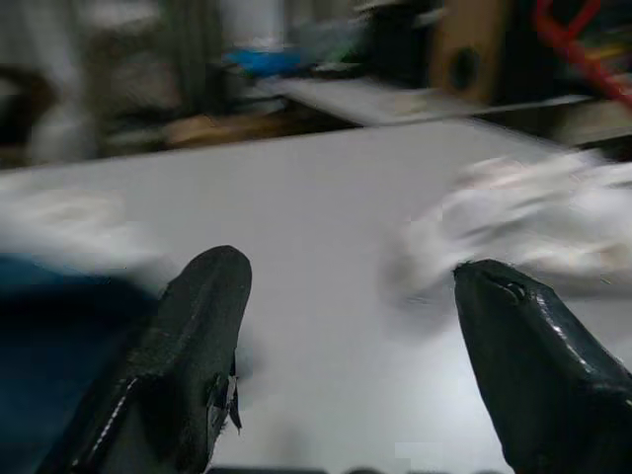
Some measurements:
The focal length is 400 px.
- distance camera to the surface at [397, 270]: 36.0 cm
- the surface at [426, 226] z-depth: 36.8 cm
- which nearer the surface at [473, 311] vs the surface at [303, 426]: the surface at [473, 311]
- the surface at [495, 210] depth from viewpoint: 36.3 cm
